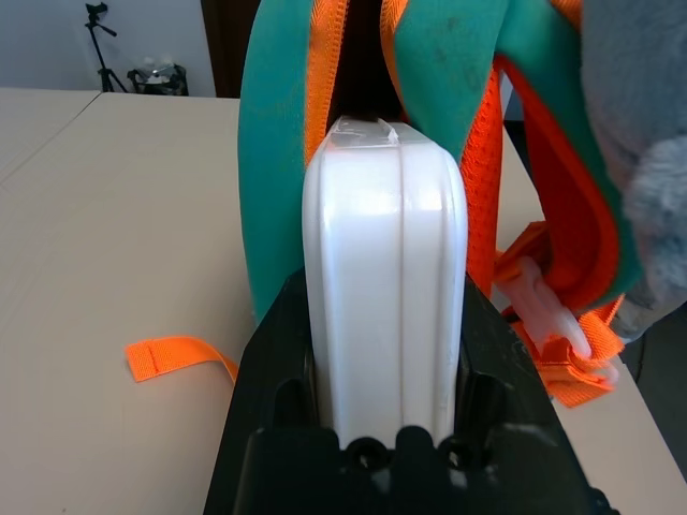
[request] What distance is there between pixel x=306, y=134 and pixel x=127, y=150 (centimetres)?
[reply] Roughly 46.9 centimetres
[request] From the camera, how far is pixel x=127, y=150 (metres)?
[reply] Roughly 0.517 metres
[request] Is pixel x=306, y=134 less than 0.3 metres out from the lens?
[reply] Yes
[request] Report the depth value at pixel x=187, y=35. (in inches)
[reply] Roughly 81.2 inches
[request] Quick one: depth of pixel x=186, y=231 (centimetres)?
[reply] Roughly 41.3 centimetres
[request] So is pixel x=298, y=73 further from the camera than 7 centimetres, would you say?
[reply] Yes
